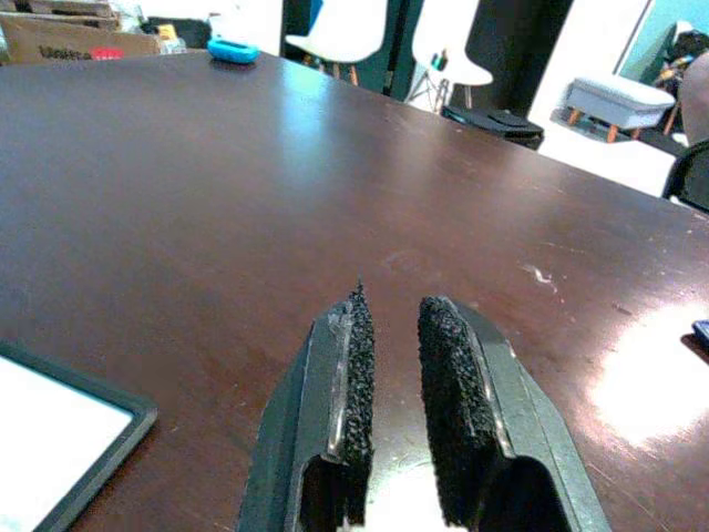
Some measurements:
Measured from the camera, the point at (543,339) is 262 millimeters away.
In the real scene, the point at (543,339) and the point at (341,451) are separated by 227 millimeters, point to point.
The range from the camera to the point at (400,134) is 530 millimeters.
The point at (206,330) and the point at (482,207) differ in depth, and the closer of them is the point at (206,330).
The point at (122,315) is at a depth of 220 millimeters.
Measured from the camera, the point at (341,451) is 66 millimeters away.
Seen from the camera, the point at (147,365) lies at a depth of 196 millimeters.
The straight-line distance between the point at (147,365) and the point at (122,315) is 39 millimeters.
